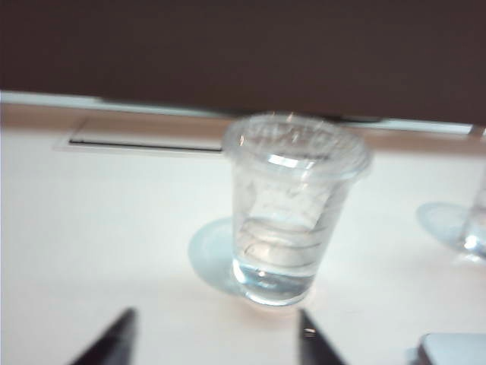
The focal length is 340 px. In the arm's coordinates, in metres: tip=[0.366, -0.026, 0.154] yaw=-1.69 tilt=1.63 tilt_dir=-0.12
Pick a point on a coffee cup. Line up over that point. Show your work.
Coffee cup: at (293, 206)
Spot straight below the gripper: below the picture
Offset right in the picture ~ 0.038 m
Offset up in the picture ~ 0.112 m
Picture right, in the arm's axes = (cos(yaw), sin(yaw)) = (cos(-1.69), sin(-1.69)) = (-0.119, -0.993)
Picture up, in the arm's axes = (-sin(yaw), cos(yaw)) = (0.993, -0.119)
Move = offset right * picture right + offset up * picture up = 0.038 * (-0.119, -0.993) + 0.112 * (0.993, -0.119) = (0.107, -0.051) m
Target = tip + move = (0.366, -0.026) + (0.107, -0.051) = (0.473, -0.077) m
Distance to move = sqrt(0.107**2 + (-0.051)**2) = 0.119 m
Lined up to begin with (within 0.02 m)? 0.119 >= 0.02, so no
